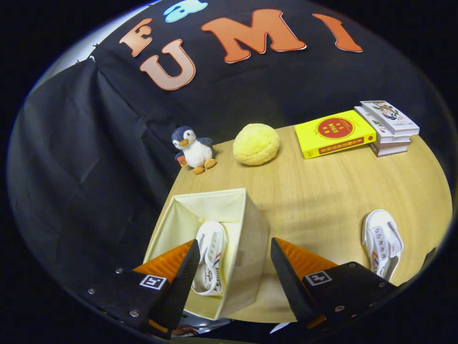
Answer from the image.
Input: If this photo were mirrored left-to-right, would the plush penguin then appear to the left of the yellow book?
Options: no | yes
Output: no
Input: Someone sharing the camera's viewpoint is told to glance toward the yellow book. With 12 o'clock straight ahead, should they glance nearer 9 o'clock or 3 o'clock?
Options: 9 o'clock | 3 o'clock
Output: 3 o'clock
